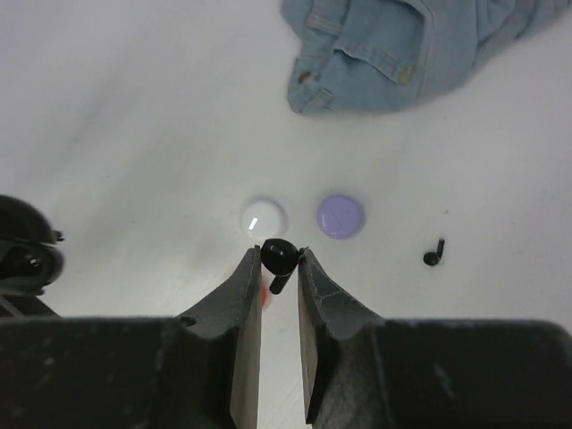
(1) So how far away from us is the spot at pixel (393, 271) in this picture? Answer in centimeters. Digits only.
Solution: 38.3
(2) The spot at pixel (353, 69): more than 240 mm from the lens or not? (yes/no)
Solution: Yes.
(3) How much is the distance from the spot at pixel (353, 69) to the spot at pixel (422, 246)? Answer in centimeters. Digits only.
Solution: 20.4
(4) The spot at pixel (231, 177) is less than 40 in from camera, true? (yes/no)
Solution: Yes.
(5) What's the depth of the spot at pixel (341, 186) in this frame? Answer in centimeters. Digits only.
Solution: 40.1
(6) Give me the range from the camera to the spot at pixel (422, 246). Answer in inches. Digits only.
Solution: 15.1
